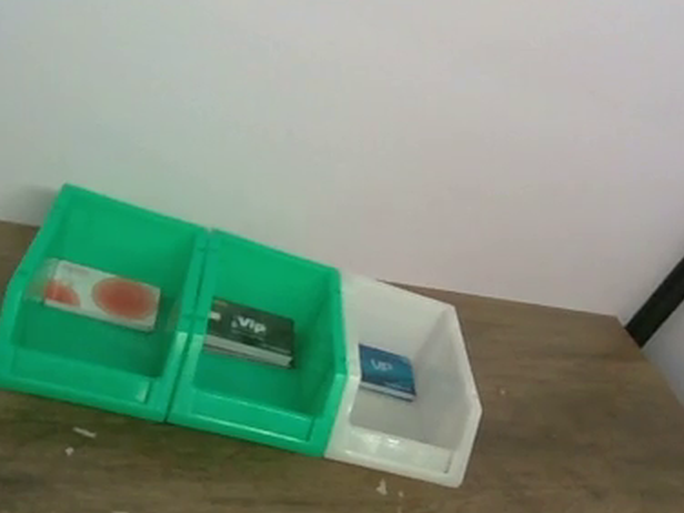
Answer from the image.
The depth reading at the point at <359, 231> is 0.780 meters.
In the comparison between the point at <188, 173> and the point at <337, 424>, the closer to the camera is the point at <337, 424>.
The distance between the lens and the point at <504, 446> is 0.674 meters.
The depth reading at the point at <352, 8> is 0.627 meters.
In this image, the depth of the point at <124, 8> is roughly 0.581 meters.
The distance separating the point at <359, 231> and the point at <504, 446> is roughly 0.274 meters.
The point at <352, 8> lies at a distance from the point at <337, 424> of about 0.349 meters.
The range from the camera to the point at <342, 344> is 0.573 meters.
